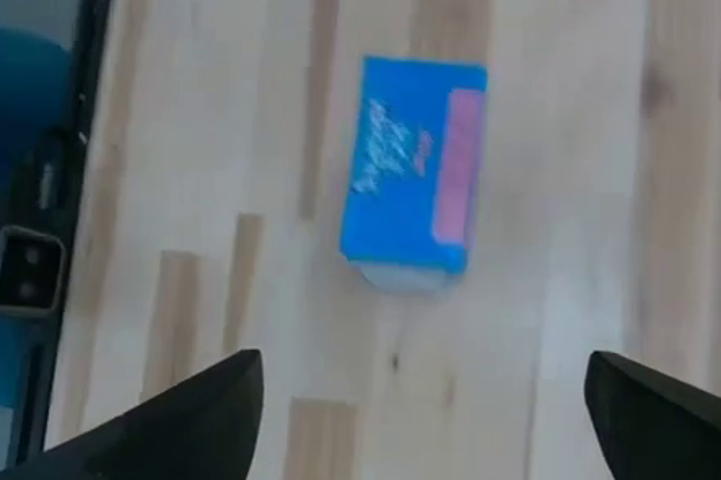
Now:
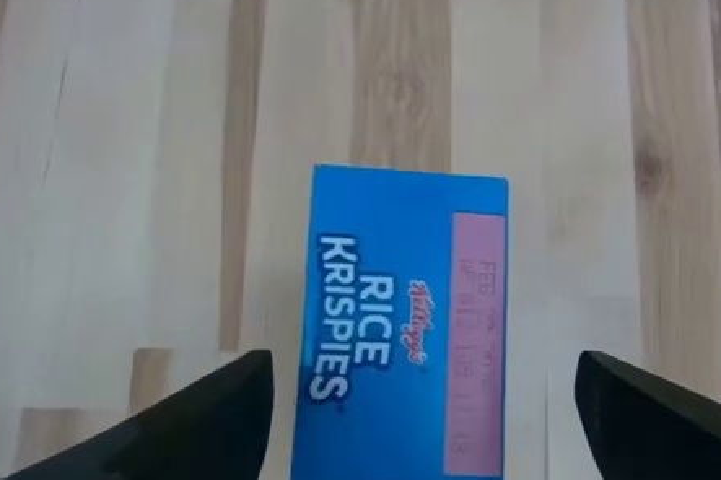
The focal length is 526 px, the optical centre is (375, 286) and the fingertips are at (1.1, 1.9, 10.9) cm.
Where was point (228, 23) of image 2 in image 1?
out of view
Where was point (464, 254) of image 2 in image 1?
[456, 115]
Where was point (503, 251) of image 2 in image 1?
[482, 115]
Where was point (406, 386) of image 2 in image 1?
[413, 188]
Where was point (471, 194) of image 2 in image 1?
[465, 77]
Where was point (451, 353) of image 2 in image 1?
[441, 171]
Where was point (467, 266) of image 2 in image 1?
[457, 122]
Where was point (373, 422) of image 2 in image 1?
[394, 216]
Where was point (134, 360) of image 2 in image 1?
[236, 222]
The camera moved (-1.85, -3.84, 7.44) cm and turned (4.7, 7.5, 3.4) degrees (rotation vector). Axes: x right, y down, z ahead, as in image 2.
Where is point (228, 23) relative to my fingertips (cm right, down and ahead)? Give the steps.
In image 1: out of view, so can't triangulate
Depth by eye: about 25.0 cm
Right of the camera: about -7.1 cm
Down from the camera: about -12.6 cm
Offset = (right, down, depth) - fingertips = (-7.1, -12.6, 25.0) - (1.1, 1.9, 10.9) = (-8.2, -14.5, 14.1) cm
Between the fingers? no
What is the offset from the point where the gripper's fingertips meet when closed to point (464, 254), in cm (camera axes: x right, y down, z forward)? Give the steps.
In image 1: (456, 115)
Lens distortion: small
Corrected for the turn = (456, 115) rotated by (-4.7, -7.5, -3.4) degrees = (377, 161)
Disparity in y = 161 - 254 = -93 px
Pixels from centre = 161 - 286 = -125 px
Depth = (focal length * move down - pixels from centre * move ahead) / disparity = (526 * (-3.84) - (-125) * 7.44) / (-93) = (-2019.84 - (-930)) / (-93) = -1089.84 / (-93) = 11.7 cm
Right of the camera = (x - centre x) * depth / focal length = (464 - 375) * 11.7 / 526 = 2.0 cm
Down from the camera = (y - centre y) * depth / focal length = (254 - 286) * 11.7 / 526 = -0.7 cm
Offset = (right, down, depth) - fingertips = (2.0, -0.7, 11.7) - (1.1, 1.9, 10.9) = (0.9, -2.6, 0.8) cm
Between the fingers? no
